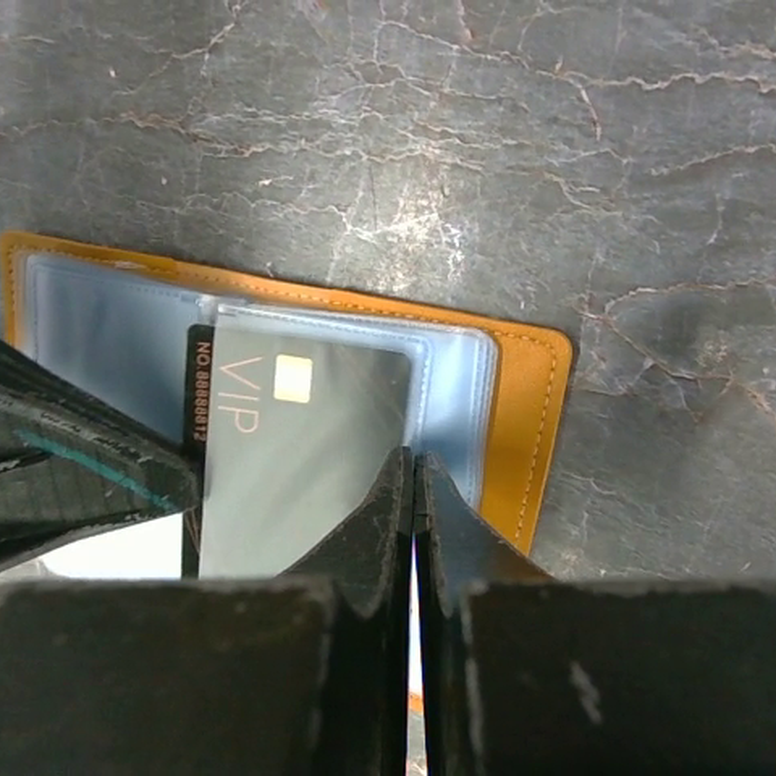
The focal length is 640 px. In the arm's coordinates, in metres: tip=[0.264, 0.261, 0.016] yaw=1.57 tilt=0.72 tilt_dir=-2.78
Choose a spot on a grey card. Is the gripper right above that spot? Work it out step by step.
Grey card: pixel (304, 445)
Spot straight below the gripper: (424, 453)
Offset right in the image ~ -0.027 m
Offset up in the image ~ 0.003 m
Image right, in the arm's axes = (cos(yaw), sin(yaw)) = (cos(1.57), sin(1.57)) = (0.001, 1.000)
Image up, in the arm's axes = (-sin(yaw), cos(yaw)) = (-1.000, 0.001)
Move = offset right * image right + offset up * image up = -0.027 * (0.001, 1.000) + 0.003 * (-1.000, 0.001) = (-0.003, -0.027) m
Target = tip + move = (0.264, 0.261) + (-0.003, -0.027) = (0.261, 0.234) m
Length of the move = sqrt((-0.003)**2 + (-0.027)**2) = 0.027 m
Lined up (within 0.02 m)? 0.027 >= 0.02, so no
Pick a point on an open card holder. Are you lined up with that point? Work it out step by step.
Open card holder: pixel (529, 403)
Spot straight below the gripper: (424, 453)
Offset right in the image ~ 0.026 m
Offset up in the image ~ 0.015 m
Image right, in the arm's axes = (cos(yaw), sin(yaw)) = (cos(1.57), sin(1.57)) = (0.001, 1.000)
Image up, in the arm's axes = (-sin(yaw), cos(yaw)) = (-1.000, 0.001)
Move = offset right * image right + offset up * image up = 0.026 * (0.001, 1.000) + 0.015 * (-1.000, 0.001) = (-0.015, 0.026) m
Target = tip + move = (0.264, 0.261) + (-0.015, 0.026) = (0.249, 0.287) m
Length of the move = sqrt((-0.015)**2 + 0.026**2) = 0.030 m
Lined up (within 0.02 m)? 0.030 >= 0.02, so no
